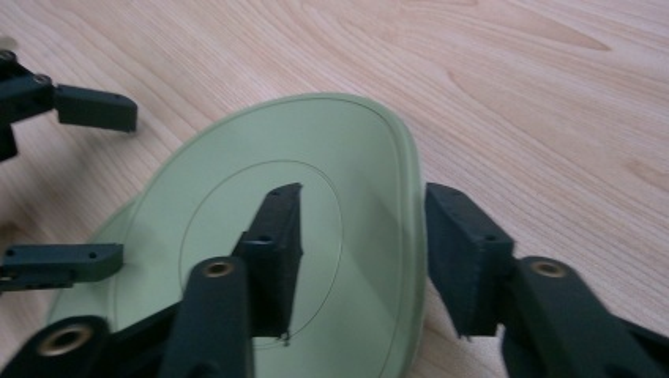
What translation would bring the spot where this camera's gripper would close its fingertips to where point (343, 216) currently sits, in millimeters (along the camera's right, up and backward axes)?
(-5, -4, -22)

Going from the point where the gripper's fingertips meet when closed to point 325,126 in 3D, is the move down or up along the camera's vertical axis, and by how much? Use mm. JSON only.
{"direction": "up", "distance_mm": 36}

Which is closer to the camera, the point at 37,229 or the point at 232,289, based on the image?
the point at 232,289

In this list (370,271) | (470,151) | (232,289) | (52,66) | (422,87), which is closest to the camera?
(232,289)

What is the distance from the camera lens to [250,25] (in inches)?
9.40

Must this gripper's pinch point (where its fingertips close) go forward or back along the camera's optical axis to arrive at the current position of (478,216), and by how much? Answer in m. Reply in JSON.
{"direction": "back", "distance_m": 0.033}

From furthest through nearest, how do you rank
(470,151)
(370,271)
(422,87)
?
(422,87)
(470,151)
(370,271)

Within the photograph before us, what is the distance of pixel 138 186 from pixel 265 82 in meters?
0.100

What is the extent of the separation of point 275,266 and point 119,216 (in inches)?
6.38

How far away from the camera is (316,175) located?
0.508 feet

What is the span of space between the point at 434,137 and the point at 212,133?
0.119 meters

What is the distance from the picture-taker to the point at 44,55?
11.36 inches

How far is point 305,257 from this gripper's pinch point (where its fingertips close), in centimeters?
3.4

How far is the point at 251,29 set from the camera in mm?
237

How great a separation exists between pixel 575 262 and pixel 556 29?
12.4cm

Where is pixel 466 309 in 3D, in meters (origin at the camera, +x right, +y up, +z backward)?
(0.028, -0.026, -0.073)

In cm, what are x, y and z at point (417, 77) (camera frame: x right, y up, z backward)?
(4.6, 6.1, -18.8)

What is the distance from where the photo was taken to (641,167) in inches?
5.62

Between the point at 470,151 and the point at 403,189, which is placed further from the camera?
the point at 470,151

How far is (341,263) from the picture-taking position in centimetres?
12.3

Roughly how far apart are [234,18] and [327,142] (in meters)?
0.150

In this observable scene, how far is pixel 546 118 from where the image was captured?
0.528 feet

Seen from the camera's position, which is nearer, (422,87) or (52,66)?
(422,87)

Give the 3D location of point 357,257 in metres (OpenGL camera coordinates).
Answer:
(0.008, -0.024, -0.121)

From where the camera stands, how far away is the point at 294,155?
0.543 feet

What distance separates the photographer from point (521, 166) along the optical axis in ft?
0.509
